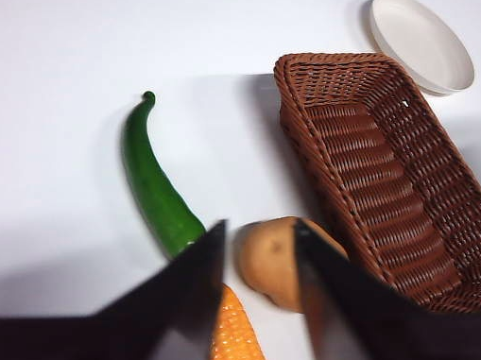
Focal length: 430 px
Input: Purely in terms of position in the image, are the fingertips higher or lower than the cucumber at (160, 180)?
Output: Lower.
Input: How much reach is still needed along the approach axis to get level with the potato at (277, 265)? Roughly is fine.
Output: 6 inches.
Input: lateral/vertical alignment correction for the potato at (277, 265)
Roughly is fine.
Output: 0 inches right / 5 inches down.
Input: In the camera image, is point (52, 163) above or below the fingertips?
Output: Above.
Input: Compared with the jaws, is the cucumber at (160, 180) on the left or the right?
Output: Left.
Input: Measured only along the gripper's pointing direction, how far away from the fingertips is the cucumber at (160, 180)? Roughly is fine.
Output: 7 inches.
